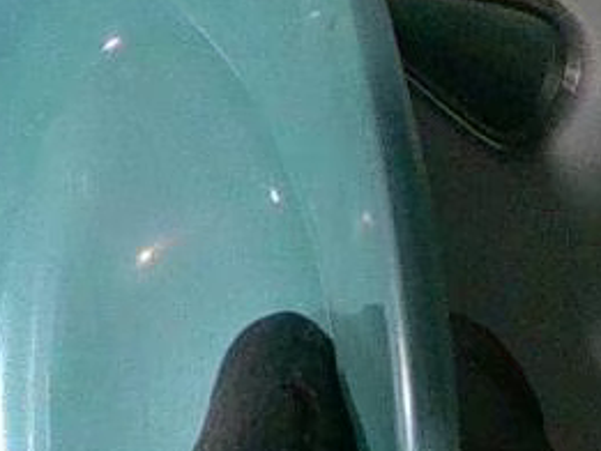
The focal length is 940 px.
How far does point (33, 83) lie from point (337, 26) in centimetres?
11.7

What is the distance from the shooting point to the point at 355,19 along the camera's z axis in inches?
2.61

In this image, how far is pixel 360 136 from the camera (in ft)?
0.219

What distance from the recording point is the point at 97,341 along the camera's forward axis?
0.525 ft

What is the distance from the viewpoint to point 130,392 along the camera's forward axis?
0.485 ft

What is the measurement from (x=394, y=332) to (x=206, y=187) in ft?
0.220

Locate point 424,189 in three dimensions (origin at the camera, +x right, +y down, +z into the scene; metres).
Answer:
(0.009, -0.002, 0.065)

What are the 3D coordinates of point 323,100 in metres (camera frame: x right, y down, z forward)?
(0.002, -0.010, 0.073)

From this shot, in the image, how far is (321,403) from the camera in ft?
0.236

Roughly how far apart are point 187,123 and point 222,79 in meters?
0.013

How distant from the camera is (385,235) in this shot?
0.065 metres

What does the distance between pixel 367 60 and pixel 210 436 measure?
0.103 feet

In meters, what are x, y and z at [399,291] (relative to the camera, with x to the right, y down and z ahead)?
(0.007, 0.005, 0.064)

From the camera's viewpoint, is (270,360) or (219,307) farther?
(219,307)

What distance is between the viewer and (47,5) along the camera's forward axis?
162 millimetres

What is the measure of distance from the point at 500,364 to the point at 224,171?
0.177 ft

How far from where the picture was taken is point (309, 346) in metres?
0.078

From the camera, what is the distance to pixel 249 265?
4.63 inches
